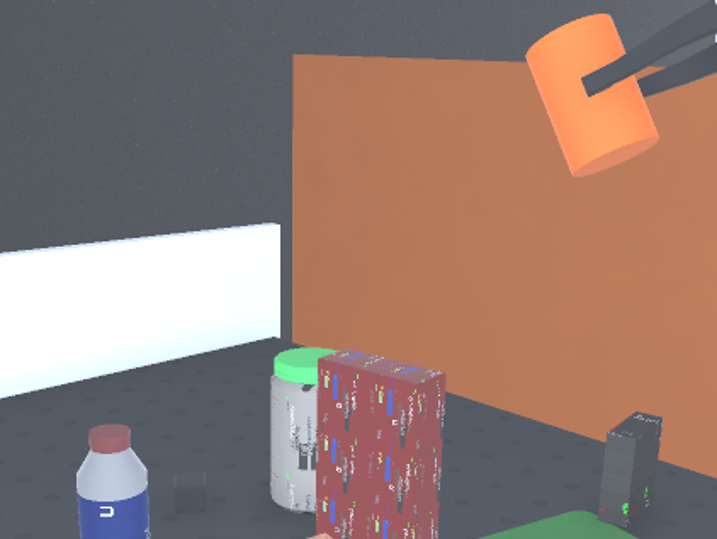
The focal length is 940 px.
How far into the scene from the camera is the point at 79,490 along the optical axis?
0.724 m

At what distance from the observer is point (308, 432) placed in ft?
2.710

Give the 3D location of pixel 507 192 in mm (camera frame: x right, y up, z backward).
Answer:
(183, 93, -1156)

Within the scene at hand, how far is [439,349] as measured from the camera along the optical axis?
1.266 meters

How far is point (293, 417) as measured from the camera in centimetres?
82.6

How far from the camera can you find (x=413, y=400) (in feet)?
2.215

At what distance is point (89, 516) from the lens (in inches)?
28.33

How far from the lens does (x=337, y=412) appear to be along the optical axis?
72.4 cm

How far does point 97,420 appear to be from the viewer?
1.070m

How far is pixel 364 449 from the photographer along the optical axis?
0.712 metres
